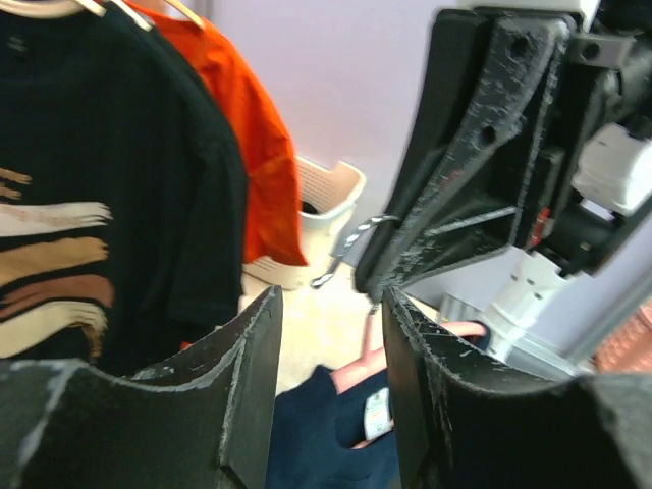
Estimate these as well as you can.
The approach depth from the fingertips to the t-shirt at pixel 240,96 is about 31 cm.
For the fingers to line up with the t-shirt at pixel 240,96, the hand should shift 10 cm to the left.
